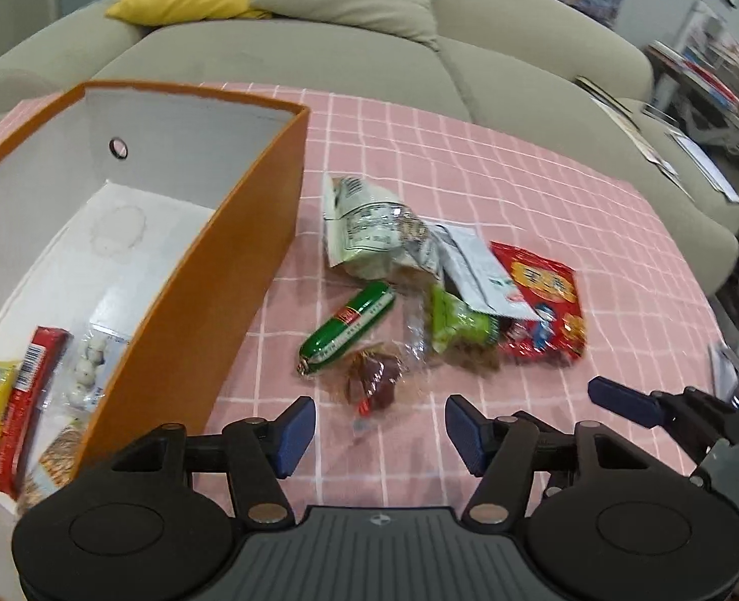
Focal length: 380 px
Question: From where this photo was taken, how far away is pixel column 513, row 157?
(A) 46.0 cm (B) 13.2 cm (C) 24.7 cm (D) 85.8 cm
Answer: A

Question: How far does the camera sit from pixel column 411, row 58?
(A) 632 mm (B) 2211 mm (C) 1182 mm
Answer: A

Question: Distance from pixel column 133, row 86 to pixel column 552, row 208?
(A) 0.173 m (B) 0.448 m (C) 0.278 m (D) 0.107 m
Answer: B

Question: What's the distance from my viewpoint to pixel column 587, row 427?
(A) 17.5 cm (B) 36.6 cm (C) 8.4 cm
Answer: C

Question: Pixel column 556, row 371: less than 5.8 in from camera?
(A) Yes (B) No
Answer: B

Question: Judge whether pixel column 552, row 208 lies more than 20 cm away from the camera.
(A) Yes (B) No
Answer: A

